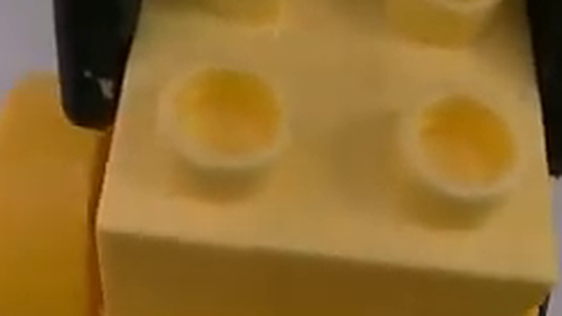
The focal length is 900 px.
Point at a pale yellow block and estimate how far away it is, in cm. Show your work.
Pixel: (331, 198)
Edge pixels: (125, 93), (541, 148)
Apparent size = √((541 − 125)² + (148 − 93)²) = 420 px
Real size ≈ 3.2 cm
Distance from the camera = focal length × real size / apparent size = 900 × 3.2 / 420 = 6.9 cm
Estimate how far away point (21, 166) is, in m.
0.086
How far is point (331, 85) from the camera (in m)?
0.070
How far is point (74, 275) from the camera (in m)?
0.086
